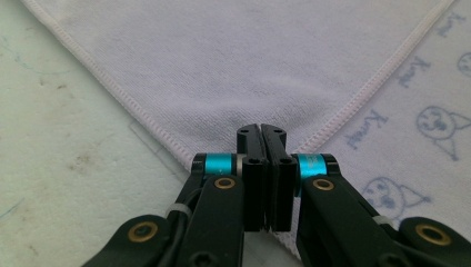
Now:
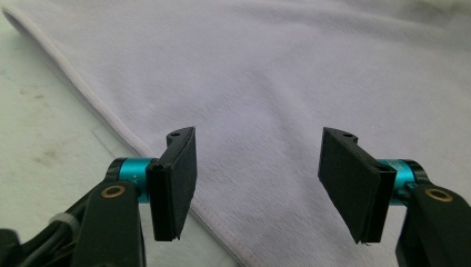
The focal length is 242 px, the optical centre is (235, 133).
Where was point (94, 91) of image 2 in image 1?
[125, 75]
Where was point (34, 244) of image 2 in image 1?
on the gripper
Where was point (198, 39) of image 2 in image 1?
out of view
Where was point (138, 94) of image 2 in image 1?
[177, 74]
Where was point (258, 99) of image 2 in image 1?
[329, 72]
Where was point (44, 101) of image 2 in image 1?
[69, 92]
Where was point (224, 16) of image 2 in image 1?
out of view
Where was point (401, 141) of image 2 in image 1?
out of view
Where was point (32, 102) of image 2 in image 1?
[55, 94]
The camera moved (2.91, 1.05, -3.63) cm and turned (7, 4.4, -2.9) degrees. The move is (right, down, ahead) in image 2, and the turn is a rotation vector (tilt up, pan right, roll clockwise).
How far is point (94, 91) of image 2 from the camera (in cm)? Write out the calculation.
Same point in image 1: (125, 75)
Lens distortion: small
Corrected for the turn = (125, 75) rotated by (-7, -4.4, 2.9) degrees = (107, 98)
Shift in x = 107 − 94 = 13 px
Pixels from centre = 107 − 235 = -128 px
Depth = (focal length × move right − pixels from centre × move ahead) / shift = (242 × 2.91 − (-128) × (-3.63)) / 13 = (704.22 − 464.64) / 13 = 239.58 / 13 = 18.4 cm
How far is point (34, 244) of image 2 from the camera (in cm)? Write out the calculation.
Same point in image 1: it moves with the camera, so can't triangulate
Depth by eye ≈ 5.8 cm
